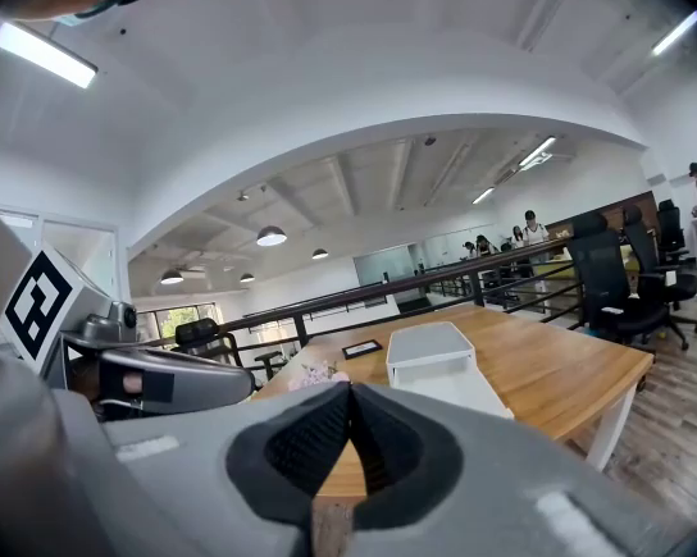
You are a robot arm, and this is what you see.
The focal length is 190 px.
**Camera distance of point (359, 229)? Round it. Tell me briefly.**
The camera is 5.3 m from point (359, 229).

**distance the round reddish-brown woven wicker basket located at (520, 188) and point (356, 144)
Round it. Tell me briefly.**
I can't tell, because I don't see any round reddish-brown woven wicker basket.

